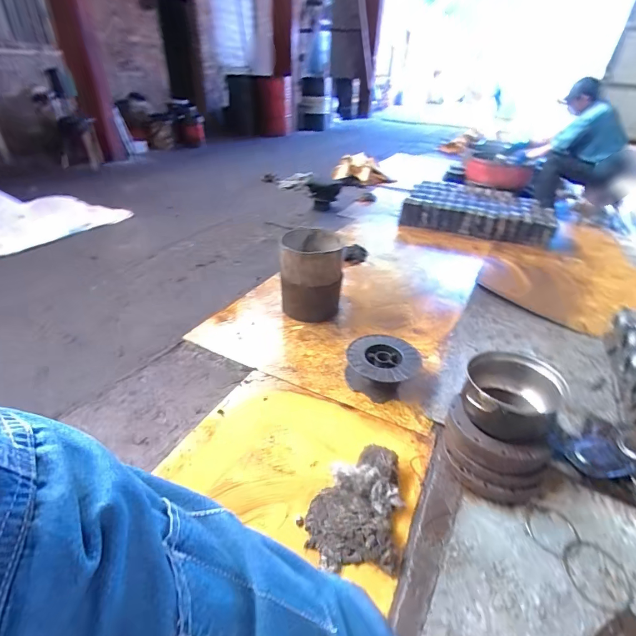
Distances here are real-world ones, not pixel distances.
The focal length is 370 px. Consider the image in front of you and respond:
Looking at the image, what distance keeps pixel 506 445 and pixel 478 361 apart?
20.7 centimetres

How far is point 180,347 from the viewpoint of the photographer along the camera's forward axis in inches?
59.81

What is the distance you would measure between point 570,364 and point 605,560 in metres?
0.718

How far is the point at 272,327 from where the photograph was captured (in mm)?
1568

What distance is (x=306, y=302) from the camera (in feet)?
5.225

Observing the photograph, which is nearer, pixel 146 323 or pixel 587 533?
pixel 587 533

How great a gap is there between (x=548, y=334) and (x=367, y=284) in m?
0.826

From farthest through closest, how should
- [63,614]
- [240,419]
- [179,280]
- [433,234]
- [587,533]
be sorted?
1. [433,234]
2. [179,280]
3. [240,419]
4. [587,533]
5. [63,614]

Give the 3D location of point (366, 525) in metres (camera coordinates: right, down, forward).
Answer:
(0.107, 0.462, 0.826)

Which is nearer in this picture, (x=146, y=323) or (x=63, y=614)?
(x=63, y=614)

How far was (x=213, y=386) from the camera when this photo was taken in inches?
52.00

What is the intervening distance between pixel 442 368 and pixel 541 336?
1.846 ft

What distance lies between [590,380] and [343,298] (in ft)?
3.273

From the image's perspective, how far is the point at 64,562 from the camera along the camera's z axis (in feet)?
0.459

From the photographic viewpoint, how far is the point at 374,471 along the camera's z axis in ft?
2.977

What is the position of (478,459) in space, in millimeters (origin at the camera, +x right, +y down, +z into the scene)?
(392, 346, 903)

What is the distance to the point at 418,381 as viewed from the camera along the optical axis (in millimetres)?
1276

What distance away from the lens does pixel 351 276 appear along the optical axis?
195.5 cm

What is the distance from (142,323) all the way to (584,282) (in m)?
2.266

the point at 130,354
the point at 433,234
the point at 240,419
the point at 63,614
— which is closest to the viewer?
the point at 63,614

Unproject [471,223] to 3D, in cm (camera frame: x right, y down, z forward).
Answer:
(100.9, -62.1, 243.7)

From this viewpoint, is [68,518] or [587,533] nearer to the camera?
[68,518]

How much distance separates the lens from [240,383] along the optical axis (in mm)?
1280
